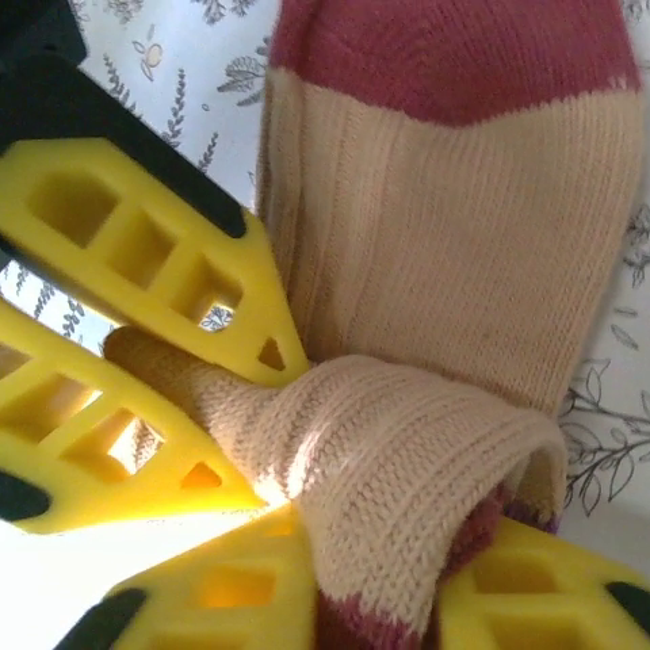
Question: Camera view: the sock seen at (451,145) left or right of the gripper?
Options: left | right
Answer: right

Question: State the up/down offset of the sock seen at (451,145) from the gripper's pointing line in the gripper's frame.
Options: down 2.3 in | up 2.3 in
Answer: up 2.3 in

Question: After going 4 in forward, am I still short of the sock seen at (451,145)?
Options: Yes | No
Answer: No

